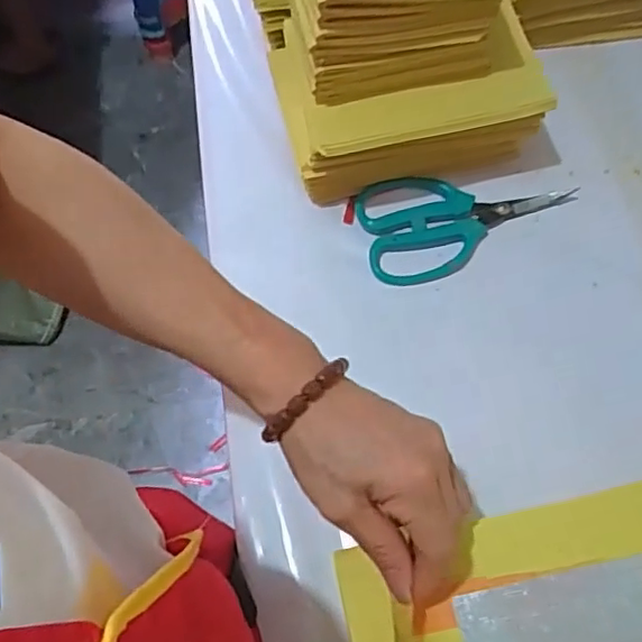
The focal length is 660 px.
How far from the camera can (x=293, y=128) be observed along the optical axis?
52.1 cm

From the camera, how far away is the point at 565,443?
1.633ft

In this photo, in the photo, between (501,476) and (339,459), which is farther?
(501,476)

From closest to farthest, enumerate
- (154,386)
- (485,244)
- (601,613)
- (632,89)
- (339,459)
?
(339,459), (601,613), (485,244), (632,89), (154,386)

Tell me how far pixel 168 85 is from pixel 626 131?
1.509m

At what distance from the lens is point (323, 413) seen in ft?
1.007

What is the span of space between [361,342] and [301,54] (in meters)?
0.223

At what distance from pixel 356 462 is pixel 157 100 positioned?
65.74 inches

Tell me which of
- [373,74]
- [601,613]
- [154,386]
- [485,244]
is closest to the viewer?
[601,613]

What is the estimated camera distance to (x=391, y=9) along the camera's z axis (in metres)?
0.385

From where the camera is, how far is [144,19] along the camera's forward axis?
5.733 ft

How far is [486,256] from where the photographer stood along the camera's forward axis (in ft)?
1.556

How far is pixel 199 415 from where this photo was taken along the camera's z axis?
136.1 cm

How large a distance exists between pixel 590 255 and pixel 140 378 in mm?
1102

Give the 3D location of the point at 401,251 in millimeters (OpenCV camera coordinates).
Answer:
(57, -49, 468)

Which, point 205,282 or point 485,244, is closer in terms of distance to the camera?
point 205,282

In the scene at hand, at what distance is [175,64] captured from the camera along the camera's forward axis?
1.797m

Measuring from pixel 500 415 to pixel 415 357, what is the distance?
3.10 inches

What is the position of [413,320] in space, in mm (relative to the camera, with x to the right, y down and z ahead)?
(69, 0, 493)

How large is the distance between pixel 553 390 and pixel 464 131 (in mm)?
202

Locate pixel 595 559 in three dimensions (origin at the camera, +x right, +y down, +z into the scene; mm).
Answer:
(144, 125, 347)

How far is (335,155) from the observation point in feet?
1.432
